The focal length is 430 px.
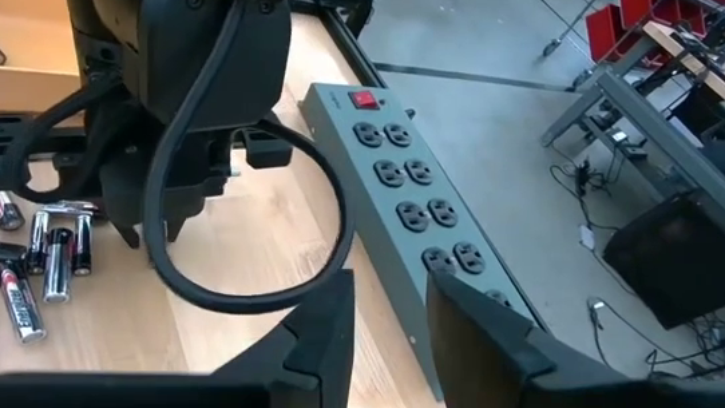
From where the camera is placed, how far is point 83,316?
0.262m

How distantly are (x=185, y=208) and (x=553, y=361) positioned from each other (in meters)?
0.208

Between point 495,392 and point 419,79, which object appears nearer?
point 495,392

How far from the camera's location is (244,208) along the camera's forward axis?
1.208 ft

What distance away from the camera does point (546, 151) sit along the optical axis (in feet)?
8.827

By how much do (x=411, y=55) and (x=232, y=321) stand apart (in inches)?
103.02

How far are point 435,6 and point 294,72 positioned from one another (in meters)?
3.245

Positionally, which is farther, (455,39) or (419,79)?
(455,39)

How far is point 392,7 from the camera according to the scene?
3.008m

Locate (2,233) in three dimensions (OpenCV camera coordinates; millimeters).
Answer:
(-233, 19, 269)

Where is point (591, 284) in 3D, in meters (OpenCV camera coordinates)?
(1.077, 0.378, 2.055)

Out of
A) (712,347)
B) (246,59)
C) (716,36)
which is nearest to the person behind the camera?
(246,59)

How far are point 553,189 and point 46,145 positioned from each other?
253.5cm

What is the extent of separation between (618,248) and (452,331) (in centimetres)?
246.3

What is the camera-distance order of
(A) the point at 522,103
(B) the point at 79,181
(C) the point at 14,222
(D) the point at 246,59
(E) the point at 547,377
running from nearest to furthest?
1. (E) the point at 547,377
2. (D) the point at 246,59
3. (B) the point at 79,181
4. (C) the point at 14,222
5. (A) the point at 522,103

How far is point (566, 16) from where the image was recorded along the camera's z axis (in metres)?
4.561

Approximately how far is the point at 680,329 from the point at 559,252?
0.721 m

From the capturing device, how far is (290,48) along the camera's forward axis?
1.805ft

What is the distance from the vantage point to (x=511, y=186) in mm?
2262

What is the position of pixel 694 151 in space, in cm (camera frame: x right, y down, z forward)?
(165.3, -26.0, 219.0)

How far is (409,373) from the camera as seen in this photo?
34.3cm

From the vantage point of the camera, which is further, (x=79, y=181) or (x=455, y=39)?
(x=455, y=39)

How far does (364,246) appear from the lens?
401 mm
